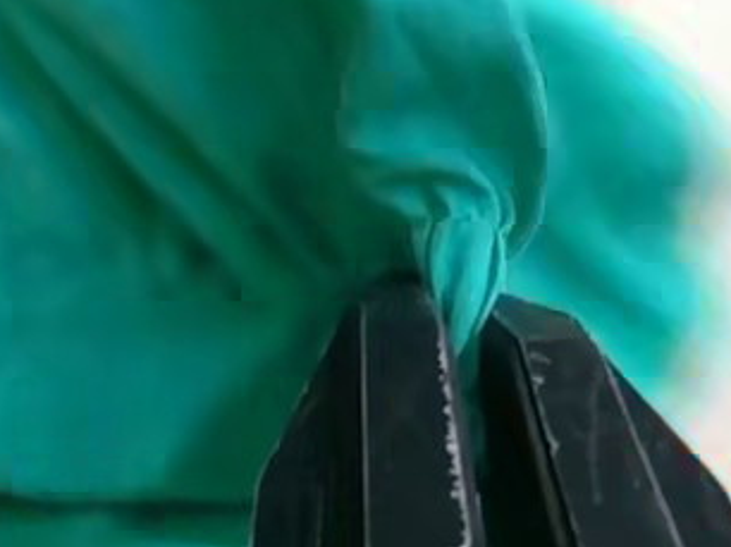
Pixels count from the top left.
Operator: Estimate the distance between the camera and the spot at pixel <624, 474>. No need to be exact.
Robot: Around 66 mm
Operator: Now determine: the spot at pixel <381, 48> or the spot at pixel <266, 505>, which is farther from the camera?
Robot: The spot at pixel <381, 48>
Operator: Given 29 mm, is the spot at pixel <679, 521> nearer the camera than that?
Robot: No
